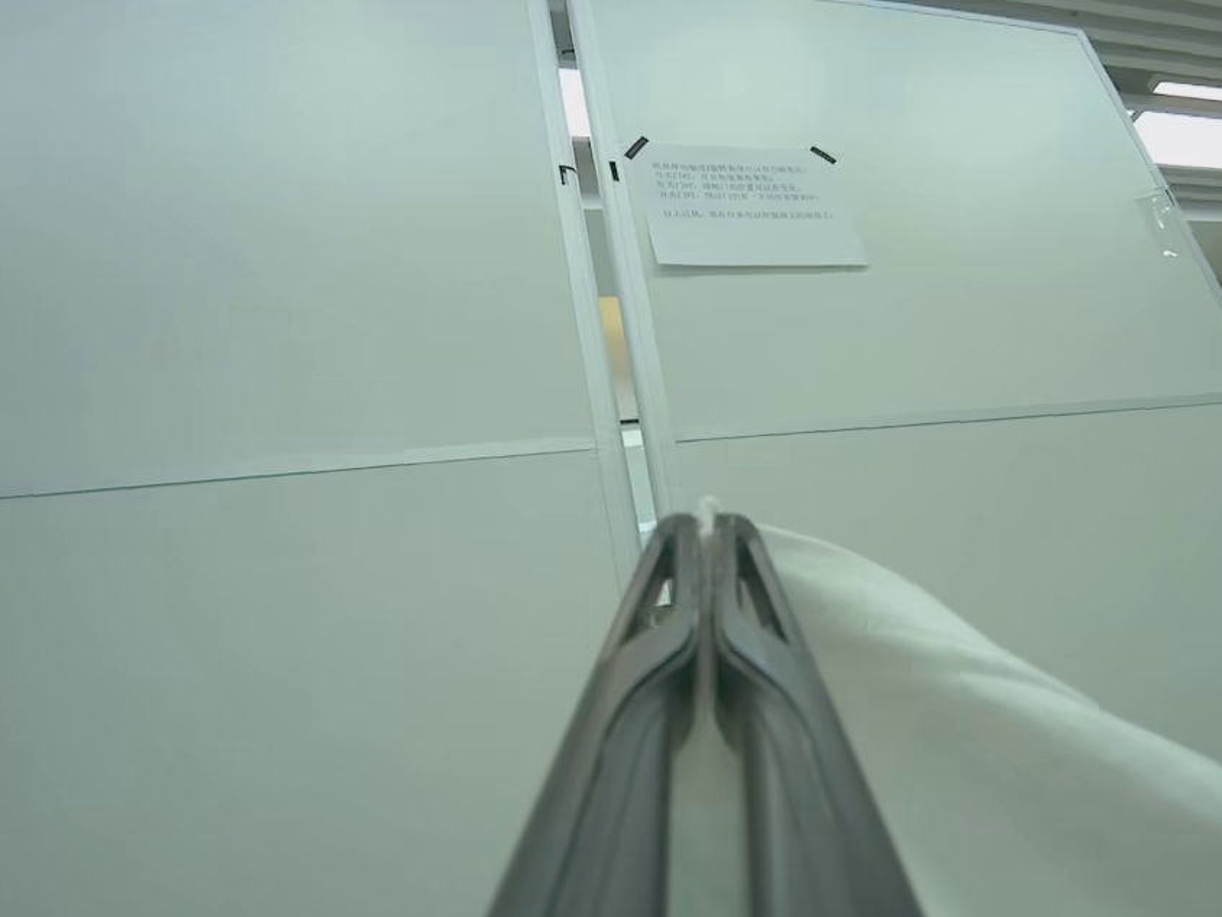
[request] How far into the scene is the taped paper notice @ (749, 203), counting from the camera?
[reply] ~790 mm
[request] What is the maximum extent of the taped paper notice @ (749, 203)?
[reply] ~249 mm
